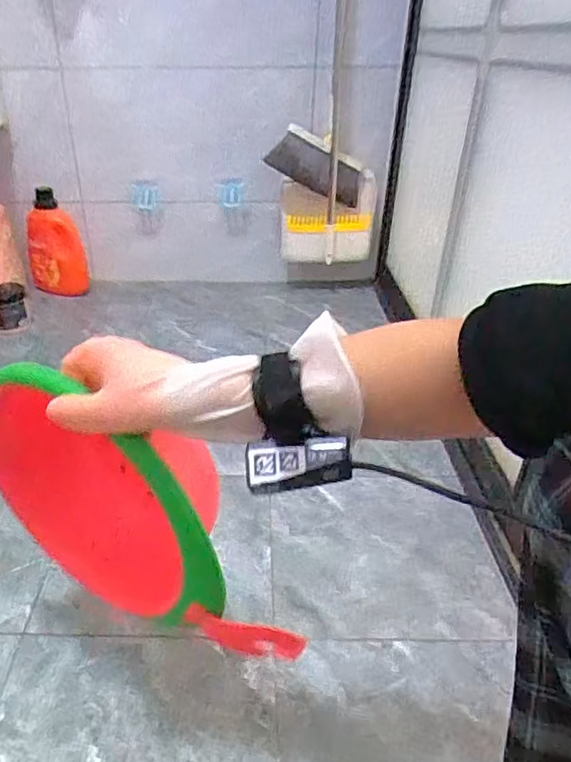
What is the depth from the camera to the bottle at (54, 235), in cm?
149.4
